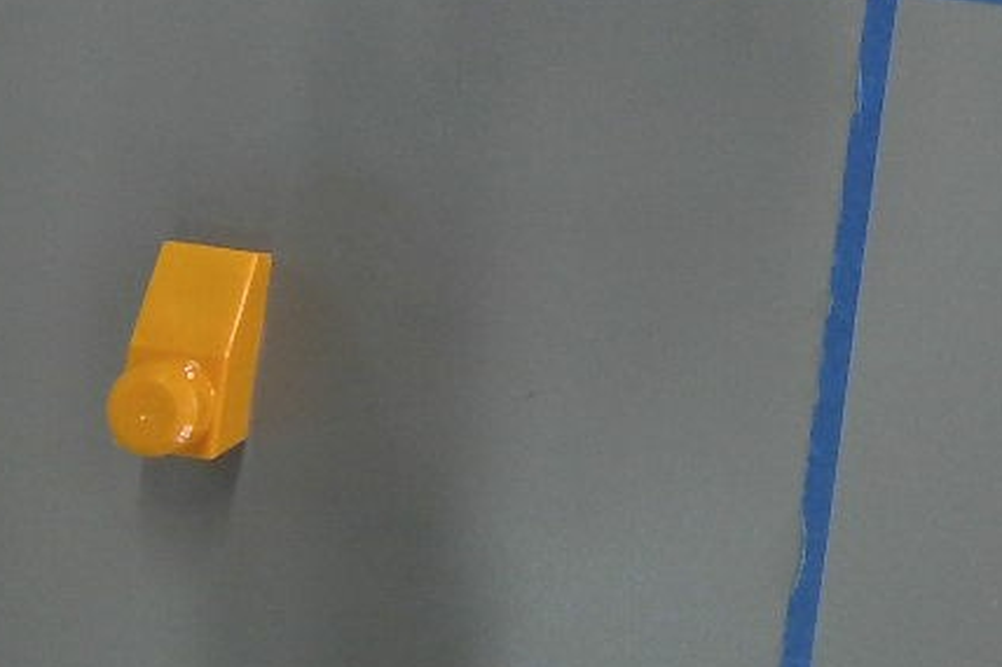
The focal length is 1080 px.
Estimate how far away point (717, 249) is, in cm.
36.1
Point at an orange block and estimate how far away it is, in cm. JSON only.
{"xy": [181, 394], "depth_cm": 31.3}
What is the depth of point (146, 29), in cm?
36.7
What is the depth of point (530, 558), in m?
0.360
